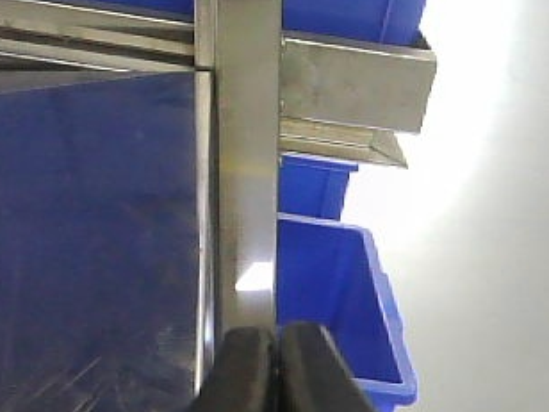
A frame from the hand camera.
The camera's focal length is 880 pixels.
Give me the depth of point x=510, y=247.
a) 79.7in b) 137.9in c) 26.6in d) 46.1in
a)
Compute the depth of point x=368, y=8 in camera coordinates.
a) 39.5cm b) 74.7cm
b)
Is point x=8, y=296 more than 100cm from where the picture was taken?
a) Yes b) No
b)
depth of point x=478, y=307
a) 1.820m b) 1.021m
a)
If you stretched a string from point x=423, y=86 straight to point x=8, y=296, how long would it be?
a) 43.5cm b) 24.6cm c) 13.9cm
a)
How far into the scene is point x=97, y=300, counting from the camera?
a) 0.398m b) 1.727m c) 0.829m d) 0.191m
a)
